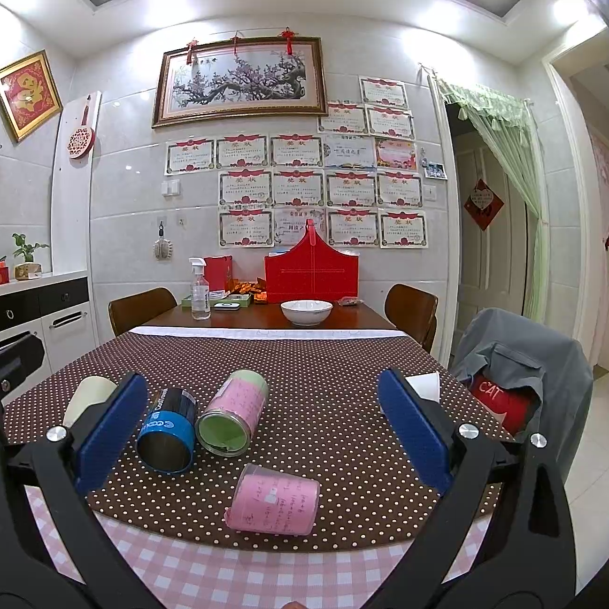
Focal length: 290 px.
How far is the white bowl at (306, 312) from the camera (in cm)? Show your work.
Actual size ≈ 14.6 cm
Edge pixels: (283, 312), (329, 312)
Size in pixels = 329 - 283 = 46 px
Depth = focal length * actual size / size in pixels = 290 * 14.6 / 46 = 92.0 cm
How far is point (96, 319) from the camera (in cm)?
160.0
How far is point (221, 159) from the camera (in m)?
1.400
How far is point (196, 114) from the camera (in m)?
1.355
